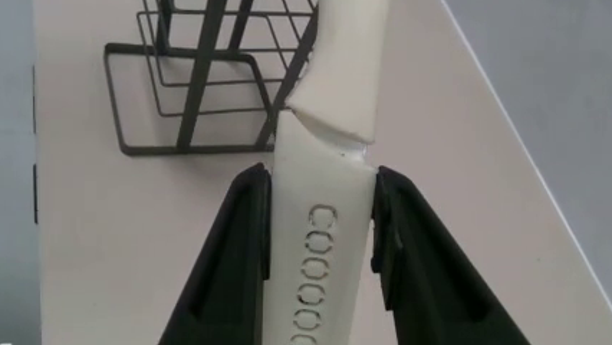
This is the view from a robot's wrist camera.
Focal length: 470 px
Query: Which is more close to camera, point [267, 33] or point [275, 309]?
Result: point [275, 309]
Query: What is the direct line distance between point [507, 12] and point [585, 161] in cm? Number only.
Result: 22.9
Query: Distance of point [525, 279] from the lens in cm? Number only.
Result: 47.4
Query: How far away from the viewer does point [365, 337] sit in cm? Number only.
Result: 37.6
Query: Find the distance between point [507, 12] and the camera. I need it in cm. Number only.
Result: 65.2
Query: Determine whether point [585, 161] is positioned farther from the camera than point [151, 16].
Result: Yes
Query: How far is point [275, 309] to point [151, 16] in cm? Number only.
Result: 41.3
